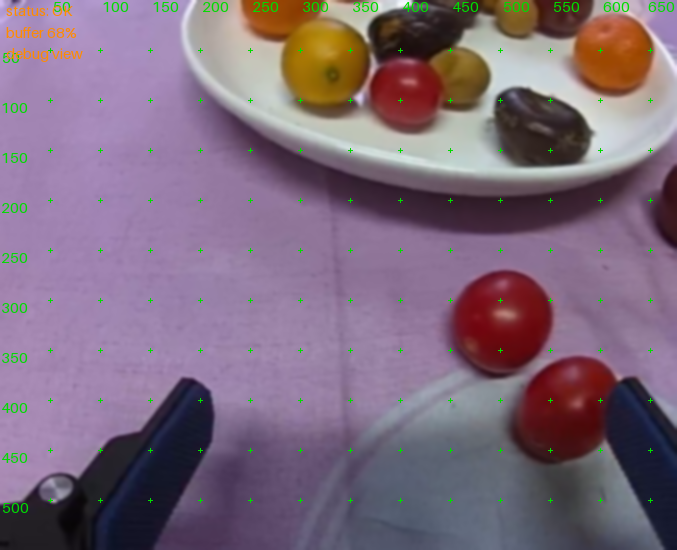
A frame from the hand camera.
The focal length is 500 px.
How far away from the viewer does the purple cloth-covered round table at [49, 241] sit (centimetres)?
17.6 centimetres

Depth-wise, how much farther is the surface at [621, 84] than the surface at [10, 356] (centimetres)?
6.7 centimetres

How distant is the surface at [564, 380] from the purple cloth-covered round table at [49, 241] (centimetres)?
18.8 centimetres

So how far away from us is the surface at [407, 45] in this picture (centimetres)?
19.7 centimetres

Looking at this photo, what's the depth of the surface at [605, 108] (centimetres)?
21.9 centimetres

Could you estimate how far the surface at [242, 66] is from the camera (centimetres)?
22.6 centimetres

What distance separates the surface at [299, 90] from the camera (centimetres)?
19.2 centimetres

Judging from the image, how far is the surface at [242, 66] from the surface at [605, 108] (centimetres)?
18.4 centimetres

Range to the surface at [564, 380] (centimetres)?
12.4 centimetres

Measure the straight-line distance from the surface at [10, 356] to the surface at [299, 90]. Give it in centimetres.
15.0 centimetres

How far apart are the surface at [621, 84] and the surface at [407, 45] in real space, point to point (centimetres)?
11.8 centimetres

